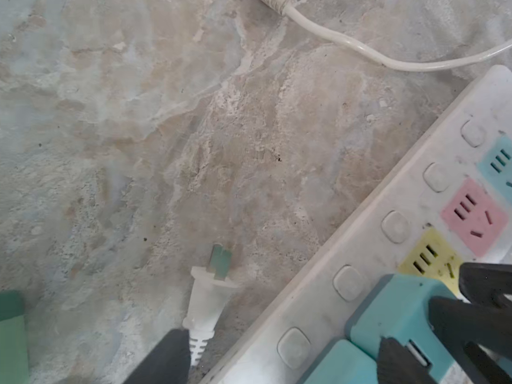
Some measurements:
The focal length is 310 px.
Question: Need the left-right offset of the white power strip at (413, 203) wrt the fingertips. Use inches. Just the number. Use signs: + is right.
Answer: +3.0

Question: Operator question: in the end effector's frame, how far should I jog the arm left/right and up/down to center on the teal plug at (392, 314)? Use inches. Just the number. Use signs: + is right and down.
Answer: (+1.8, +1.0)

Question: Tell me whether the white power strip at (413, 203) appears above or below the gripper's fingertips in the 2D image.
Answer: above

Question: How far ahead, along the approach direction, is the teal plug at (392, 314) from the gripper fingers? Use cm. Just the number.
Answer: 2.8

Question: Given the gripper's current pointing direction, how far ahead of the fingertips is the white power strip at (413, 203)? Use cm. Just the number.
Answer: 9.0

